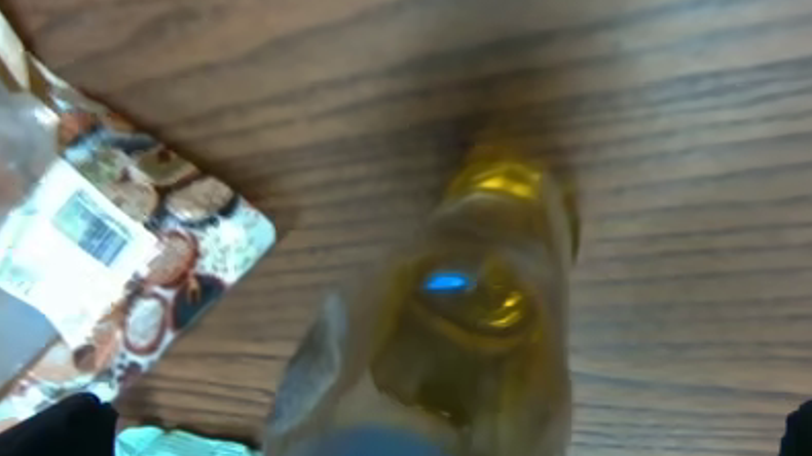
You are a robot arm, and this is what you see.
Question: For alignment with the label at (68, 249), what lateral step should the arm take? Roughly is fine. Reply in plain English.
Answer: The side offset from the fingertips to the label at (68, 249) works out to 5 in left.

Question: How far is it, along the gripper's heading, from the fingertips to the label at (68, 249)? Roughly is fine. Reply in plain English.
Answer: Ignoring sideways offset, the label at (68, 249) is ahead of the fingertips along the approach axis by 4 in.

